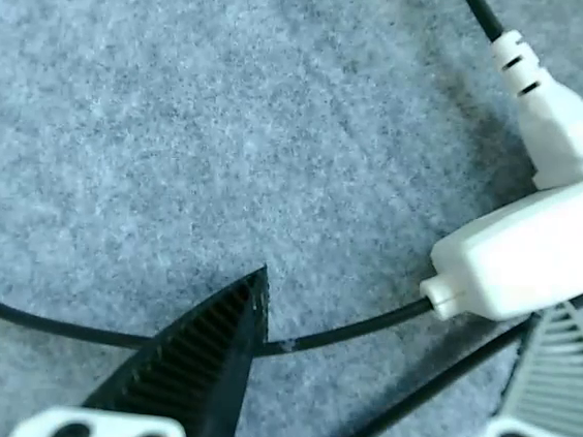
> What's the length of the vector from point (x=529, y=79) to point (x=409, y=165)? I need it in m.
Roughly 0.036 m
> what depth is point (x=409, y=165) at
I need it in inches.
Roughly 5.2 in
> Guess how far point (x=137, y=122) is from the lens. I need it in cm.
Roughly 13.1 cm
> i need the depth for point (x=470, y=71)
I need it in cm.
Roughly 13.3 cm
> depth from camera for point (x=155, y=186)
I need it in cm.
Roughly 13.1 cm
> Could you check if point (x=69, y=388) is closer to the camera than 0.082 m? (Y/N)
N
